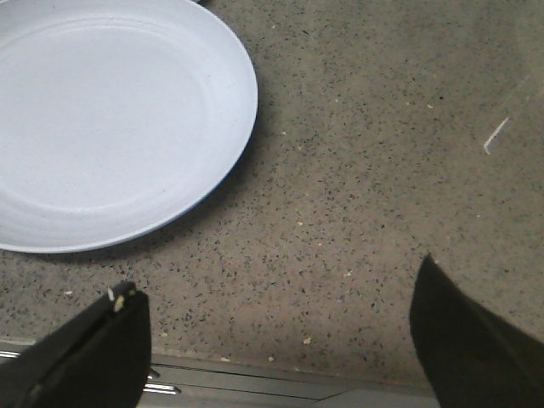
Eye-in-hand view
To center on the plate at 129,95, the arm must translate left.
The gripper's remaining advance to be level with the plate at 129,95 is 218 mm.
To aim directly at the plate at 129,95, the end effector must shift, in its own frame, up.
